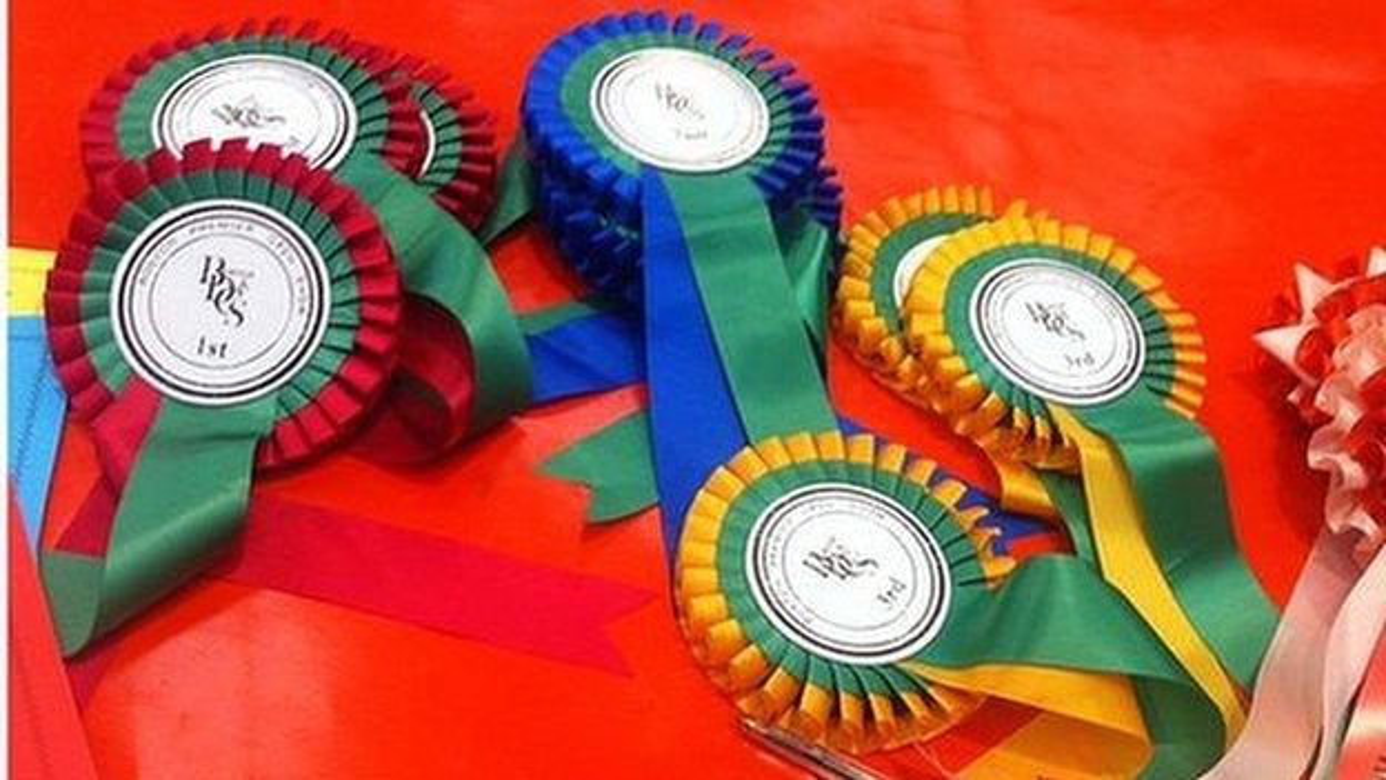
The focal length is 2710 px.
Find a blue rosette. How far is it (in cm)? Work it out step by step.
Location: (616, 167)
Opposite edges: (525, 130), (822, 156)
Apparent span = sqrt((822 - 525)**2 + (156 - 130)**2) = 298 px
Physical span ~ 9.5 cm
Distance from the camera = focal length * physical span / apparent span = 2710 * 9.5 / 298 = 86.4 cm
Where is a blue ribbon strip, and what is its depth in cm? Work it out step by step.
Location: (683, 372)
Opposite edges: (656, 172), (669, 558)
Apparent span = sqrt((669 - 656)**2 + (558 - 172)**2) = 386 px
Physical span ~ 11.8 cm
Distance from the camera = focal length * physical span / apparent span = 2710 * 11.8 / 386 = 82.8 cm
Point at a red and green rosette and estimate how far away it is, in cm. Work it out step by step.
Location: (207, 354)
Opposite edges: (69, 652), (292, 158)
Apparent span = sqrt((292 - 69)**2 + (652 - 158)**2) = 542 px
Physical span ~ 15.7 cm
Distance from the camera = focal length * physical span / apparent span = 2710 * 15.7 / 542 = 78.5 cm
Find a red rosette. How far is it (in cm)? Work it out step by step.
Location: (201, 181)
Opposite edges: (58, 252), (400, 323)
Apparent span = sqrt((400 - 58)**2 + (323 - 252)**2) = 349 px
Physical span ~ 10.2 cm
Distance from the camera = focal length * physical span / apparent span = 2710 * 10.2 / 349 = 79.2 cm
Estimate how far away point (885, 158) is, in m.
0.947
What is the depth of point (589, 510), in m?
0.809
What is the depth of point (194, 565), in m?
0.764
